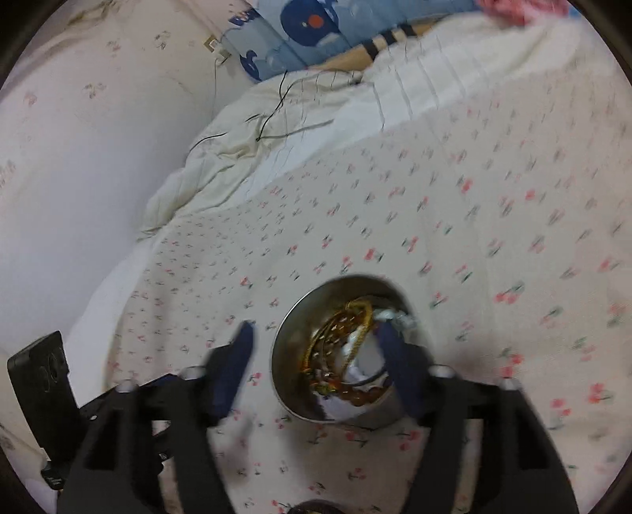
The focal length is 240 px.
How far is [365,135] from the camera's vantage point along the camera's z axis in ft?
1.237

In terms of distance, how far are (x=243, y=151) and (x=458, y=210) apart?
675 mm

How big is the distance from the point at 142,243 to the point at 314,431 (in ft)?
2.311

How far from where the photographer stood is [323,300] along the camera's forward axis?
17.6 cm

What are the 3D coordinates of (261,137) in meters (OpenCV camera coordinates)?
(-0.168, -0.384, 0.645)

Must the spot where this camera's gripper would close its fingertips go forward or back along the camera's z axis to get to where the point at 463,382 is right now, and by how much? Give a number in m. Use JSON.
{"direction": "back", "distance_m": 0.062}

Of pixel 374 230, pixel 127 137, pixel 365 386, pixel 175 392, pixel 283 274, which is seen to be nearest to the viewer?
pixel 175 392

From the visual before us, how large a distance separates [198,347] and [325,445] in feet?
0.769

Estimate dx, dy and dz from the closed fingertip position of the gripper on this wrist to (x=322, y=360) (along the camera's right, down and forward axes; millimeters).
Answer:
(3, 31, 37)

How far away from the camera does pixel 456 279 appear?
0.493 ft

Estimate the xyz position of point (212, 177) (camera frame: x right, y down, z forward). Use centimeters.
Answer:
(-31.6, -26.6, 65.3)

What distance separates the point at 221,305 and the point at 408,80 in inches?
19.94

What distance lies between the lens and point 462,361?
0.119m

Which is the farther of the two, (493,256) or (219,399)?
(493,256)

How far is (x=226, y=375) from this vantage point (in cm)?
8.0

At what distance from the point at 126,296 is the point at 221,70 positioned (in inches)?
37.84

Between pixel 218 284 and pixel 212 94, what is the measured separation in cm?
98.7

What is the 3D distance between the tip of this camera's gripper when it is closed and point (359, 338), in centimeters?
5.0

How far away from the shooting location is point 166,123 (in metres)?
0.740

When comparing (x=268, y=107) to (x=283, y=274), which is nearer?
(x=283, y=274)

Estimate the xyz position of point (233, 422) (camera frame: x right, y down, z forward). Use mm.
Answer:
(-80, 149, 188)

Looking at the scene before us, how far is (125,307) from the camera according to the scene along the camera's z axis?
1.188ft

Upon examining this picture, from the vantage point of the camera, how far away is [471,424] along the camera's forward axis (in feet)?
0.294

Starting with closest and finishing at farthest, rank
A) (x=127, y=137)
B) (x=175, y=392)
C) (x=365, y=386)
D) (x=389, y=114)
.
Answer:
(x=175, y=392) < (x=365, y=386) < (x=389, y=114) < (x=127, y=137)

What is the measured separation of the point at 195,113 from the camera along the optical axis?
2.724 ft

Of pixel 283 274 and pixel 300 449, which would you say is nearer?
pixel 300 449

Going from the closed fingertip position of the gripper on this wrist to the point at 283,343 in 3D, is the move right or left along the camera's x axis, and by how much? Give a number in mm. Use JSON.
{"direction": "left", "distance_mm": 25}
